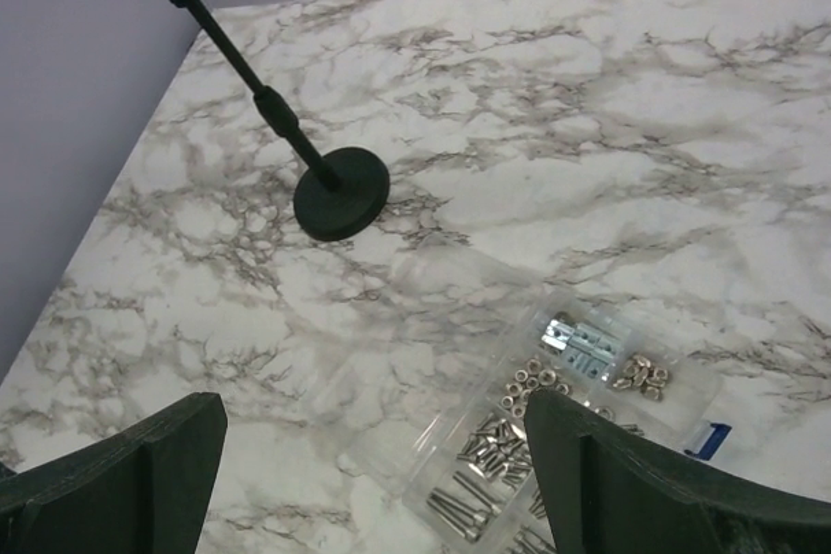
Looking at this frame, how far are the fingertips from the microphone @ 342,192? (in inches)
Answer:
17.4
